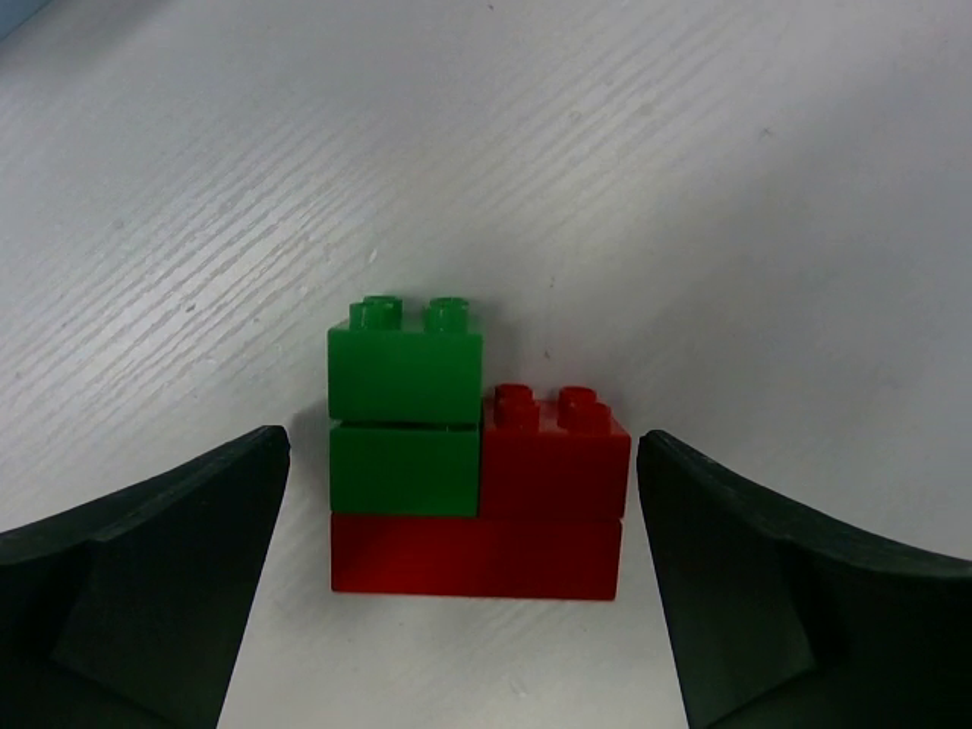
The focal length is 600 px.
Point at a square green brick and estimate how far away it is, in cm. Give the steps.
Position in the image: (419, 471)
Edge pixels: (330, 467), (478, 472)
Size in pixels = √((478 − 330)² + (472 − 467)²) = 148 px
Actual size ≈ 3.1 cm
Distance from the camera = focal length × actual size / size in pixels = 600 × 3.1 / 148 = 12.6 cm
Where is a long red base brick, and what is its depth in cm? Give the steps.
Position in the image: (392, 555)
Edge pixels: (332, 553), (619, 561)
Size in pixels = √((619 − 332)² + (561 − 553)²) = 287 px
Actual size ≈ 6.3 cm
Distance from the camera = focal length × actual size / size in pixels = 600 × 6.3 / 287 = 13.2 cm
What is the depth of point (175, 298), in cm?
14.6
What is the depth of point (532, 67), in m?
0.137
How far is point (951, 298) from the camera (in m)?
0.151
